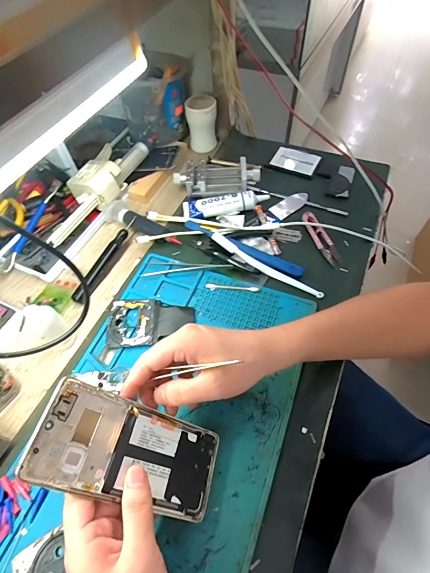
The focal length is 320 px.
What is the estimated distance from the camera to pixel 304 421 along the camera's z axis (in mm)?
342

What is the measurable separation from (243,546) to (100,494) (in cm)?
13.9

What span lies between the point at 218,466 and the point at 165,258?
27.5cm

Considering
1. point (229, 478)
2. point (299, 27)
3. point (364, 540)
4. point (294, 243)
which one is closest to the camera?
point (229, 478)

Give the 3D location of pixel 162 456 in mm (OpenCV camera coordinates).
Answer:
(-46, 150, 283)

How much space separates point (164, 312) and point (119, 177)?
245 millimetres

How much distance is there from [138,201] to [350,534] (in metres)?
0.57

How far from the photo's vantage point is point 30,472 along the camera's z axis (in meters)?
0.23

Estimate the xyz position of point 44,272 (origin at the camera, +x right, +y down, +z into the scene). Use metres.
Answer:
(-0.250, -0.020, 0.469)

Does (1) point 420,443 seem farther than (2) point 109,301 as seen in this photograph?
Yes

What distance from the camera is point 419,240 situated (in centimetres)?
129.2

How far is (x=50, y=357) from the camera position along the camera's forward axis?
0.40 metres

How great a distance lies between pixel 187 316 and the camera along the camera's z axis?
0.41 meters

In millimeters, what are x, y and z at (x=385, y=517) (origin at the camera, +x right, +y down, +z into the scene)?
(186, 253, 351)

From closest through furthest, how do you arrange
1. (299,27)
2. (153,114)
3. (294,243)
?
(294,243) → (153,114) → (299,27)

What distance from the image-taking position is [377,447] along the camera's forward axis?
1.742 feet

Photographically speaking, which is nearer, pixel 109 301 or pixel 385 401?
pixel 109 301

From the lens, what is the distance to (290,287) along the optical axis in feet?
1.42

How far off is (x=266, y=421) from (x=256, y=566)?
0.393 ft

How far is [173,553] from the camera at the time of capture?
0.28m

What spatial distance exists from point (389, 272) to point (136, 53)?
583 mm

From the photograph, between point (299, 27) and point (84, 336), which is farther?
point (299, 27)

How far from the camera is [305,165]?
56.9 centimetres
